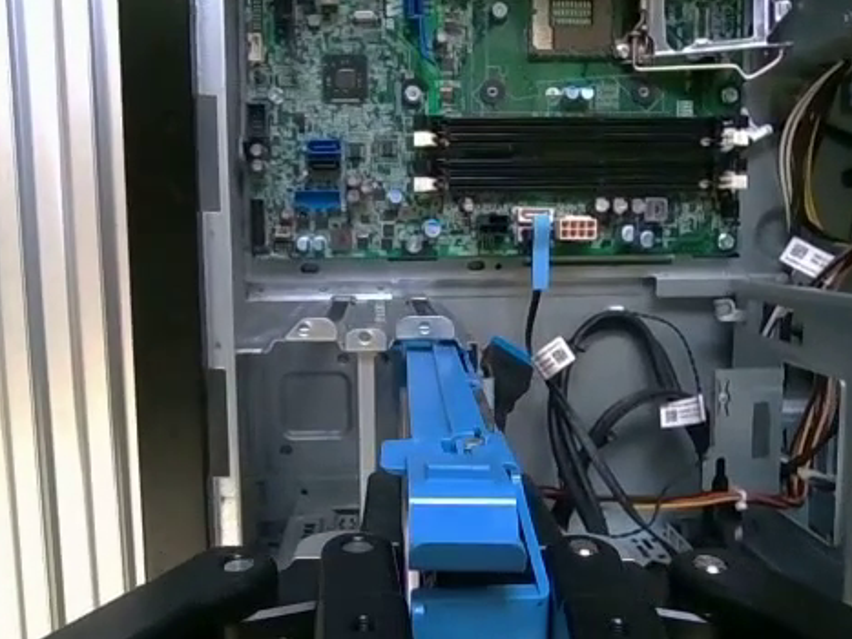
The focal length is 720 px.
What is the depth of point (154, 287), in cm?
19.7
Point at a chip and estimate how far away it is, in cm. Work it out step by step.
Location: (345, 72)
Edges: (345, 55), (345, 101)
Size in pixels = 101 - 55 = 46 px
Physical size ≈ 2.2 cm
Distance = focal length × physical size / size in pixels = 720 × 2.2 / 46 = 34.4 cm
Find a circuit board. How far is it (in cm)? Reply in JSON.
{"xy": [478, 4], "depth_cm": 34.5}
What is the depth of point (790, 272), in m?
0.352
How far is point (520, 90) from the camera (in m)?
0.350
